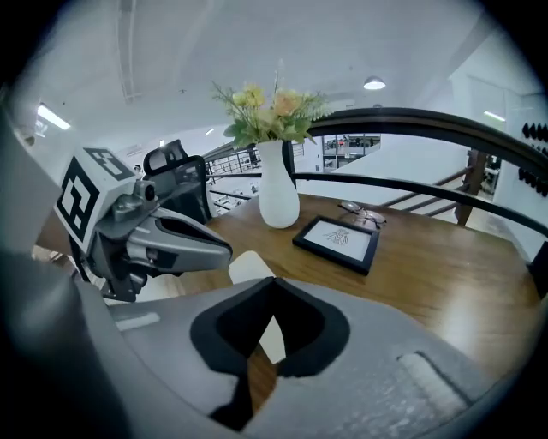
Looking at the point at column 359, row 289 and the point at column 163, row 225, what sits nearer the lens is the point at column 163, row 225.
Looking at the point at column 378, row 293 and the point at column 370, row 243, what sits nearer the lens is the point at column 378, row 293.
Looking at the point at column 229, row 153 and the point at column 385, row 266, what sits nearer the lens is the point at column 385, row 266.
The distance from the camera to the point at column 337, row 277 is 18 centimetres.
